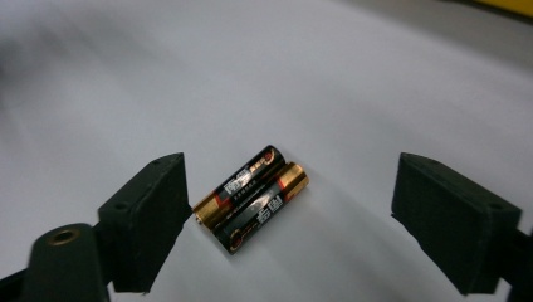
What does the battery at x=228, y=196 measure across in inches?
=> 0.5 in
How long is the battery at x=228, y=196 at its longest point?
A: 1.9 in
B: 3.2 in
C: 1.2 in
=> A: 1.9 in
